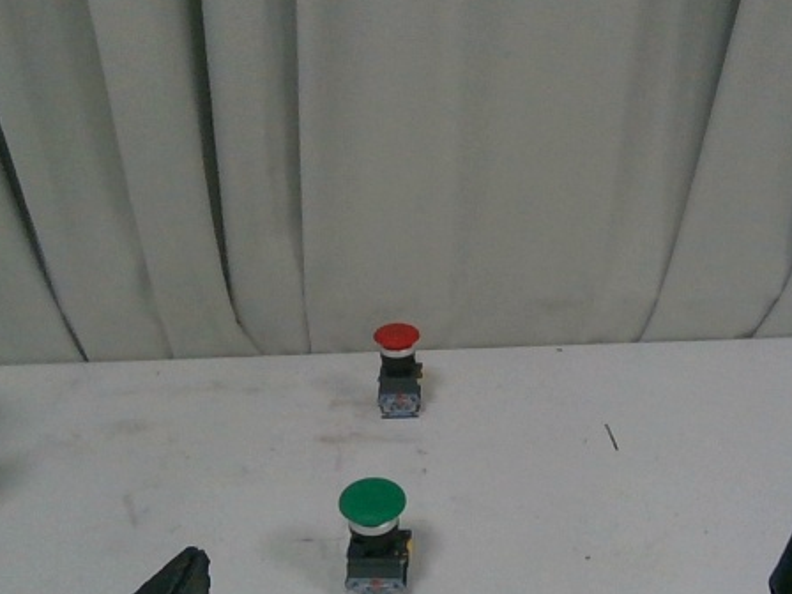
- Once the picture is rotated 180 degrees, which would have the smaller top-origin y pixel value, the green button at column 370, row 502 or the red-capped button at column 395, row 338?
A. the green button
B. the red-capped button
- A
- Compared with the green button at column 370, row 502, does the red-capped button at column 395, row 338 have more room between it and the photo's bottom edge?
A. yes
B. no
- A
